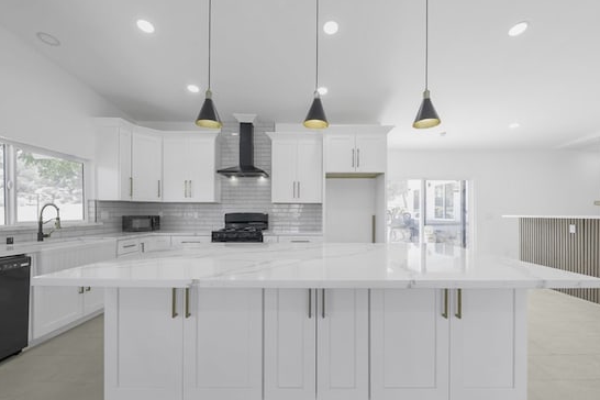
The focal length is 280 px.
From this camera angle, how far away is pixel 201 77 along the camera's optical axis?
131 inches

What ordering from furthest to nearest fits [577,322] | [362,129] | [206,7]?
[362,129] → [577,322] → [206,7]

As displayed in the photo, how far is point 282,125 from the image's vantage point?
4445mm

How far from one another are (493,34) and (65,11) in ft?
12.1

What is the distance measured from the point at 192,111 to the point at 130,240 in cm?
201

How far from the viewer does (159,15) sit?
244 cm

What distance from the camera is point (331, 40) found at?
2.67 m

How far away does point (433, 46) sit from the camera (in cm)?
275

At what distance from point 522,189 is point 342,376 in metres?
6.78

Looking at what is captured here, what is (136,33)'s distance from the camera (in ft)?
8.64

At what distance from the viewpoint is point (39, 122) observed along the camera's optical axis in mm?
2935

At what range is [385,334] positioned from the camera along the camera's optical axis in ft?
5.04

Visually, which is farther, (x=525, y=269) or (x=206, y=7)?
(x=206, y=7)

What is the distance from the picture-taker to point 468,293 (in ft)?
4.99

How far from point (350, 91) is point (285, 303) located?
113 inches

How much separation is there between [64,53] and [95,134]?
107 centimetres

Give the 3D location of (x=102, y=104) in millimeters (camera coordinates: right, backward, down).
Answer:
(-2647, -3881, -1268)

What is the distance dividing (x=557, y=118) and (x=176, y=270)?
5.85 metres

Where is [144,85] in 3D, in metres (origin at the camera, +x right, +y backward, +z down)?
(-1.88, -3.49, -1.38)

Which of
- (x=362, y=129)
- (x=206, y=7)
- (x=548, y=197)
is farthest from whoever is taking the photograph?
(x=548, y=197)

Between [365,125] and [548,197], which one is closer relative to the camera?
[365,125]

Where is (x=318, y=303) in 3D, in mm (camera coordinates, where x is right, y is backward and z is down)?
(104, -1542, 587)

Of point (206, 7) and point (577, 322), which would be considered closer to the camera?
point (206, 7)
